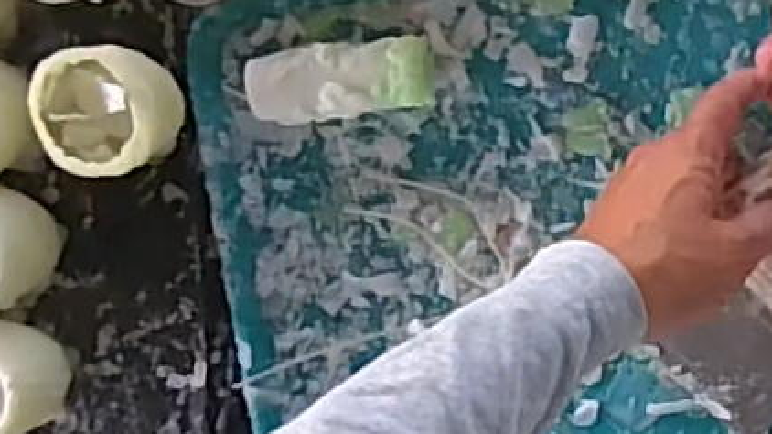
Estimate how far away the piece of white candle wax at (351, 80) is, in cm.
61.4
